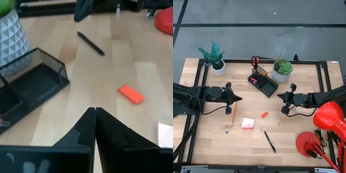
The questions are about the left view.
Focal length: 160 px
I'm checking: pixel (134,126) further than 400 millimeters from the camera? No
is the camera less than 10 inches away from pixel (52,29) No
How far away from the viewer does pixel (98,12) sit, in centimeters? 58.5 centimeters
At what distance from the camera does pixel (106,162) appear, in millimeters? 76 millimeters
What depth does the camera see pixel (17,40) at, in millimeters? 342 millimeters
